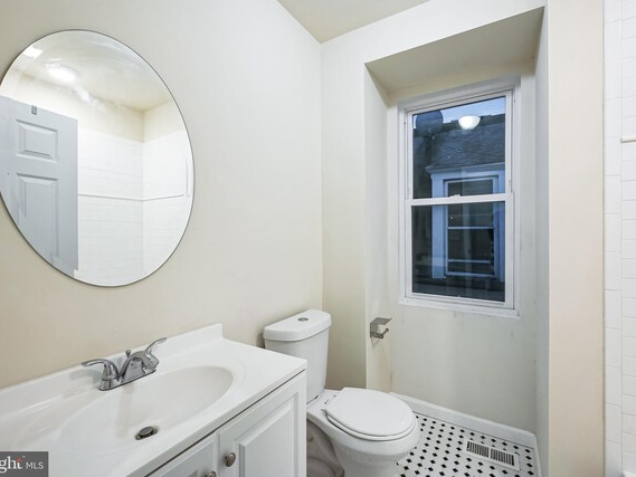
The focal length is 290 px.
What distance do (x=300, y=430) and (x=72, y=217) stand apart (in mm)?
980

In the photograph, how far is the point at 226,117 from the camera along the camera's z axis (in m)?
1.30

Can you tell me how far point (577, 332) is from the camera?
112cm

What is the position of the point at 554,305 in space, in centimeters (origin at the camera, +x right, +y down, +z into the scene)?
(97, 27, 116)

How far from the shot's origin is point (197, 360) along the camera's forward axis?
41.0 inches

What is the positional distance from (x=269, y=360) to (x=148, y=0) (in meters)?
1.31

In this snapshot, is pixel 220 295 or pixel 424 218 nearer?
pixel 220 295

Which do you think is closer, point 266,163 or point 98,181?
point 98,181

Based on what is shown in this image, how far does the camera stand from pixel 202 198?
120 cm

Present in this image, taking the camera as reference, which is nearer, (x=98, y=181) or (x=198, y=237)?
(x=98, y=181)

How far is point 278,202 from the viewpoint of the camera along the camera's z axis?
62.1 inches

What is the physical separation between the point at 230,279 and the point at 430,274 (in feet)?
4.55

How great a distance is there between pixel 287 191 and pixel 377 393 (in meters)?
1.16

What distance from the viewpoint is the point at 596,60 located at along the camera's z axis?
1085mm

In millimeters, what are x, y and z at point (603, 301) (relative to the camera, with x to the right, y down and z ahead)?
(1104, 242, 1087)

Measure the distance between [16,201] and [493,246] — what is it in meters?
2.15

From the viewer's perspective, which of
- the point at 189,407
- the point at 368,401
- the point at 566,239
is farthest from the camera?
the point at 368,401

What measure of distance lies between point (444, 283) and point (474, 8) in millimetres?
1554

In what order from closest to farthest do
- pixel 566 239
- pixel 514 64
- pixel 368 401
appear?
pixel 566 239
pixel 368 401
pixel 514 64

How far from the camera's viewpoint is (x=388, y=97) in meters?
2.10

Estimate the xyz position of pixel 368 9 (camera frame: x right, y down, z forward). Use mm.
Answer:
(283, -1275, 1616)

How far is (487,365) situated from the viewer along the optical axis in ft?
5.83

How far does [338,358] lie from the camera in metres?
1.85
